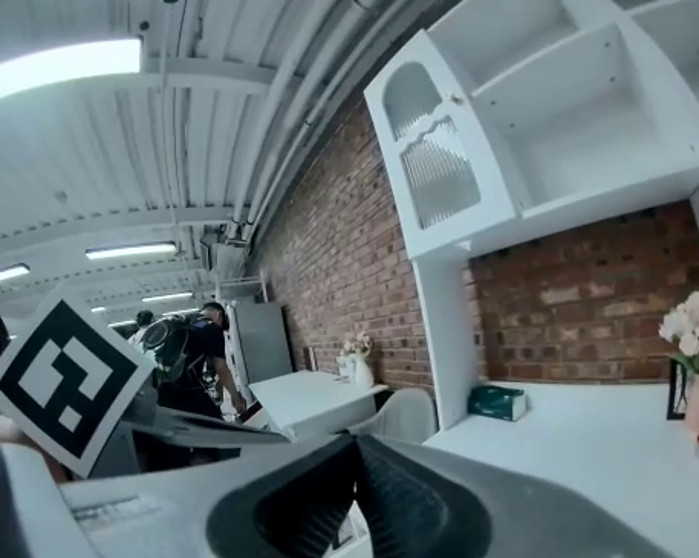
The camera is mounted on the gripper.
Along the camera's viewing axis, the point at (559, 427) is forty centimetres out.
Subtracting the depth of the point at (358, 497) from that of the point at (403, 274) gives one hundred six centimetres.
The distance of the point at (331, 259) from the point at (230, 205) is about two hundred twenty-six centimetres.
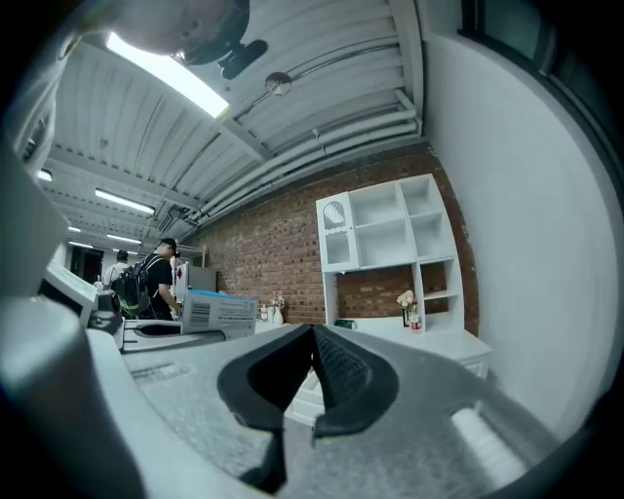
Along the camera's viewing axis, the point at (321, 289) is one hundred fifty-five centimetres out.
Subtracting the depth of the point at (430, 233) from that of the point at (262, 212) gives one hundred ten centimetres.
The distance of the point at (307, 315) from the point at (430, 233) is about one hundred forty-seven centimetres.
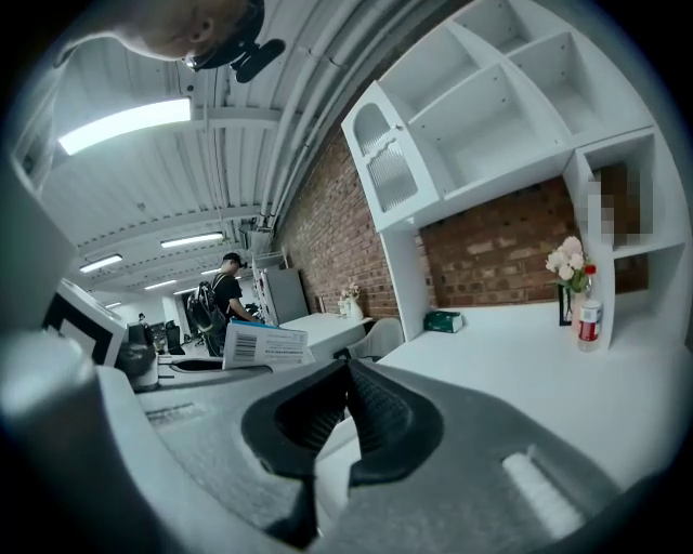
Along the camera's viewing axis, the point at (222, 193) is two hundred twenty-one centimetres out.
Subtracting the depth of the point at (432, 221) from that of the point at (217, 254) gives three hundred sixty-eight centimetres.
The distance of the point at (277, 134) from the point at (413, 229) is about one hundred fifty-five centimetres.
